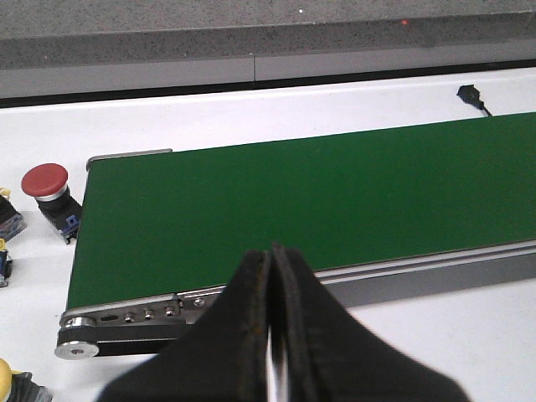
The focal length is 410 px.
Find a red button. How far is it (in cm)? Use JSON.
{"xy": [45, 179], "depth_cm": 36.2}
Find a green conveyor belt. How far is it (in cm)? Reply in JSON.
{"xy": [172, 221], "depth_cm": 34.2}
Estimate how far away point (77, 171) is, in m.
0.471
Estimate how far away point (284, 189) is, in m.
0.367
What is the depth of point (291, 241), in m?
0.331
